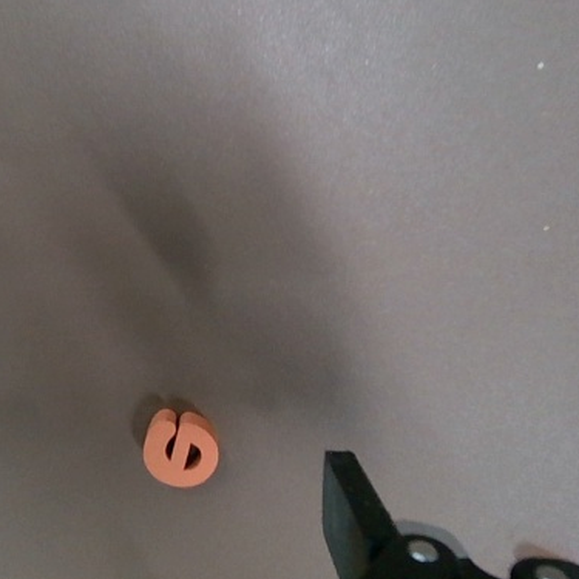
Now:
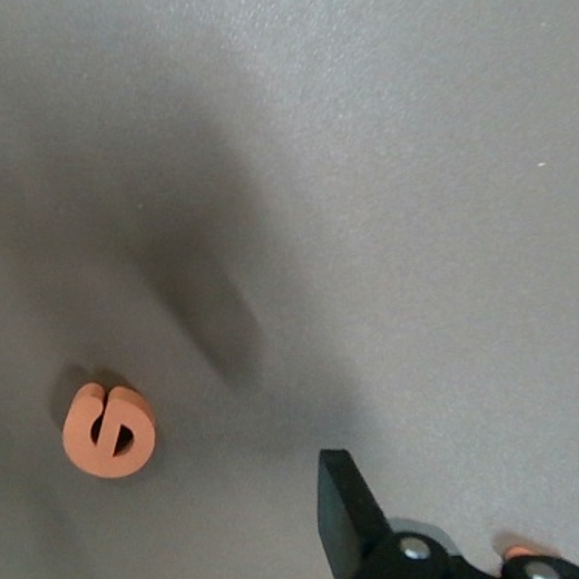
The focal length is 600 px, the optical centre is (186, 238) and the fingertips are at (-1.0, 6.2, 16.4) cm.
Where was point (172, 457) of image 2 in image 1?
[232, 470]
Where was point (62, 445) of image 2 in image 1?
[142, 460]
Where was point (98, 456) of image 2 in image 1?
[171, 469]
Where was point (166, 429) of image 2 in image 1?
[227, 446]
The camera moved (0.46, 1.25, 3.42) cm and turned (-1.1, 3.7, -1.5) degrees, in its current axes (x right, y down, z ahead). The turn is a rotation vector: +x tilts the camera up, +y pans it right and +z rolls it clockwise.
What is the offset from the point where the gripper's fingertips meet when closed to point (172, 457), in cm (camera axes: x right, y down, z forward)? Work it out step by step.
Match in image 1: (232, 470)
Lens distortion: small
Corrected for the turn = (232, 470) rotated by (1.1, -3.7, 1.5) degrees = (187, 457)
Shift in x = 187 - 172 = 15 px
Pixels from centre = 187 - 186 = 1 px
Depth = (focal length * move right - pixels from centre * move ahead) / shift = (600 * 0.46 - 1 * 3.42) / 15 = (276 - 3.42) / 15 = 272.58 / 15 = 18.2 cm
Right of the camera = (x - centre x) * depth / focal length = (172 - 186) * 18.2 / 600 = -0.4 cm
Down from the camera = (y - centre y) * depth / focal length = (457 - 238) * 18.2 / 600 = 6.6 cm
Offset = (right, down, depth) - fingertips = (-0.4, 6.6, 18.2) - (-1.0, 6.2, 16.4) = (0.6, 0.4, 1.8) cm
Between the fingers? no
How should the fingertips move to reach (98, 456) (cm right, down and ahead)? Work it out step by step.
Match in image 1: (171, 469)
Lens distortion: small
Corrected for the turn = (171, 469) rotated by (1.1, -3.7, 1.5) degrees = (126, 456)
Shift in x = 126 - 98 = 28 px
Pixels from centre = 126 - 186 = -60 px
Depth = (focal length * move right - pixels from centre * move ahead) / shift = (600 * 0.46 - (-60) * 3.42) / 28 = (276 - (-205.2)) / 28 = 481.2 / 28 = 17.2 cm
Right of the camera = (x - centre x) * depth / focal length = (98 - 186) * 17.2 / 600 = -2.5 cm
Down from the camera = (y - centre y) * depth / focal length = (456 - 238) * 17.2 / 600 = 6.2 cm
Offset = (right, down, depth) - fingertips = (-2.5, 6.2, 17.2) - (-1.0, 6.2, 16.4) = (-1.5, 0.0, 0.8) cm
Between the fingers? maybe
